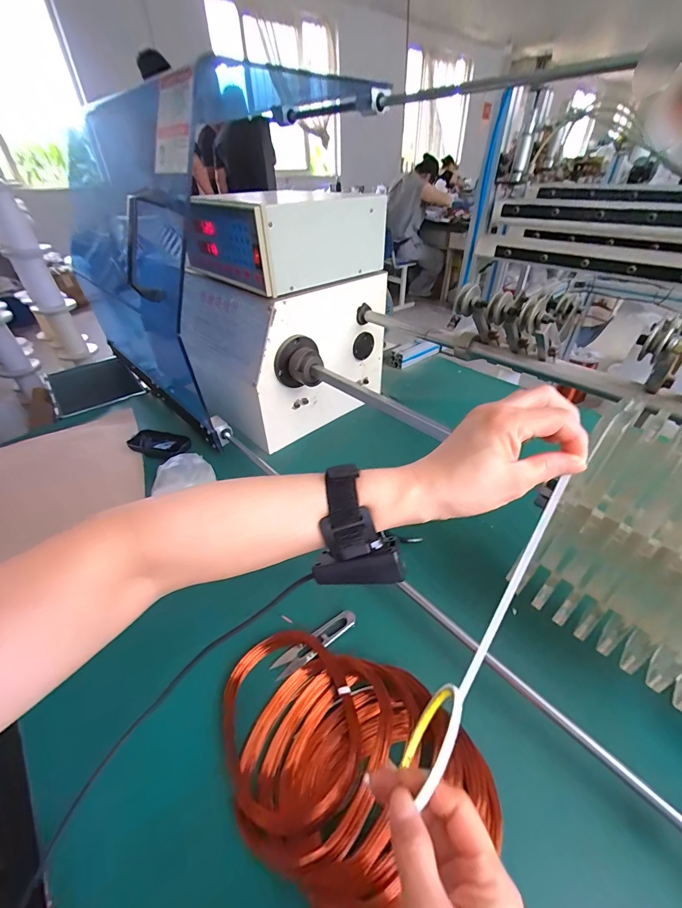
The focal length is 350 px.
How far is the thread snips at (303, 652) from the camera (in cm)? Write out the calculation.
Opposite edges: (270, 670), (352, 612)
Physical size ≈ 11.1 cm
Apparent size = √((352 - 270)² + (670 - 612)²) = 100 px
Depth = focal length × physical size / apparent size = 350 × 11.1 / 100 = 38.9 cm
